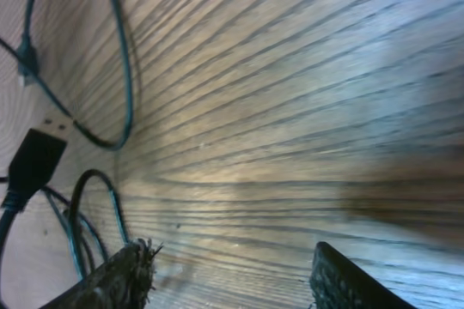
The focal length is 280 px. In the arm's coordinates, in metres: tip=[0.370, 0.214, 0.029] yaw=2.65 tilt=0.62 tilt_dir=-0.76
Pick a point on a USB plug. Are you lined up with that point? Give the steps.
USB plug: pixel (36, 159)
Spot straight below the gripper: (284, 210)
Offset right in the picture ≈ -0.087 m
Offset up in the picture ≈ 0.025 m
Picture right, in the arm's axes = (cos(yaw), sin(yaw)) = (cos(2.65), sin(2.65)) = (-0.882, 0.472)
Picture up, in the arm's axes = (-sin(yaw), cos(yaw)) = (-0.472, -0.882)
Move = offset right × picture right + offset up × picture up = -0.087 × (-0.882, 0.472) + 0.025 × (-0.472, -0.882) = (0.065, -0.063) m
New position = tip + move = (0.370, 0.214) + (0.065, -0.063) = (0.435, 0.151) m
Length of the move = √(0.065² + (-0.063)²) = 0.091 m
Lined up (within 0.02 m)? 0.091 ≥ 0.02, so no
